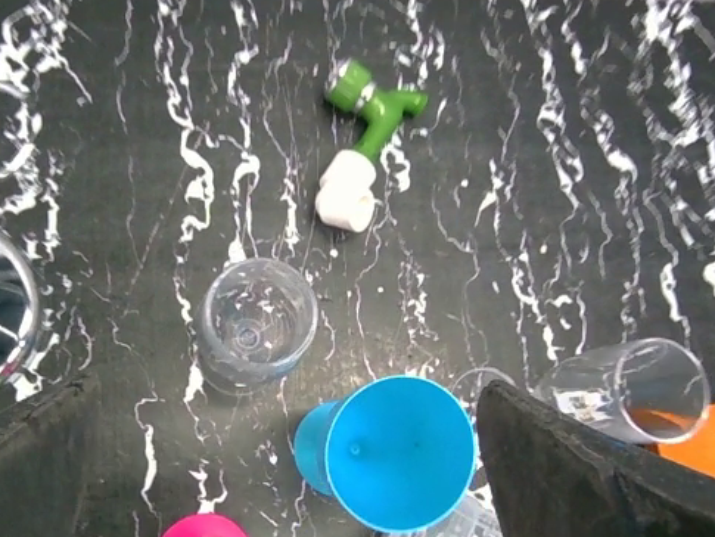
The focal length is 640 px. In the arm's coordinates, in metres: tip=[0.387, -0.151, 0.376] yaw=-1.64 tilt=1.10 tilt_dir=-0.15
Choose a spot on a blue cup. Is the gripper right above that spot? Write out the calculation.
Blue cup: pixel (384, 441)
Spot straight below the gripper: (216, 436)
Offset right in the picture: about 0.111 m
Offset up in the picture: about -0.005 m
Picture right, in the arm's axes = (cos(yaw), sin(yaw)) = (cos(-1.64), sin(-1.64)) = (-0.069, -0.998)
Picture up, in the arm's axes = (-sin(yaw), cos(yaw)) = (0.998, -0.069)
Move = offset right * picture right + offset up * picture up = 0.111 * (-0.069, -0.998) + (-0.005) * (0.998, -0.069) = (-0.013, -0.110) m
Target = tip + move = (0.387, -0.151) + (-0.013, -0.110) = (0.374, -0.261) m
Distance to move = sqrt((-0.013)^2 + (-0.110)^2) = 0.111 m
Lined up (within 0.02 m)? 0.111 >= 0.02, so no
